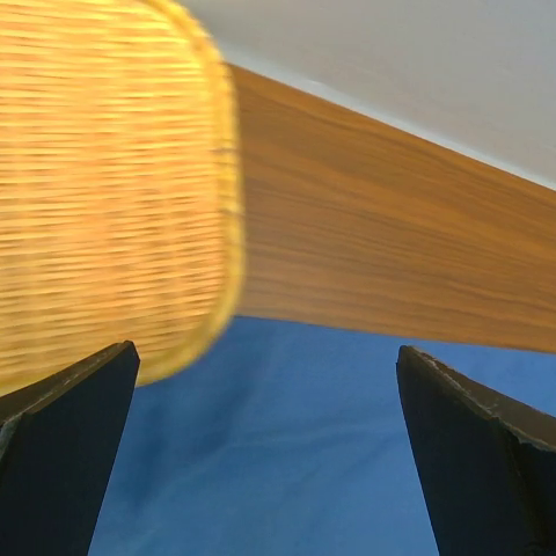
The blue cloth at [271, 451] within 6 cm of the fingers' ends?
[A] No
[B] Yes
[A] No

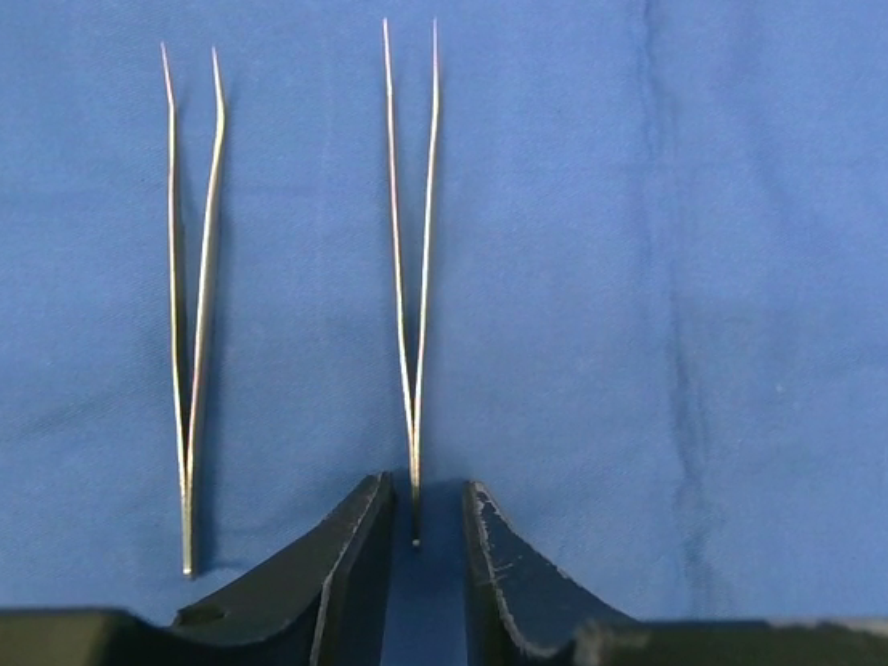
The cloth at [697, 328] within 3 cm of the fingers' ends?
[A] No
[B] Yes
[A] No

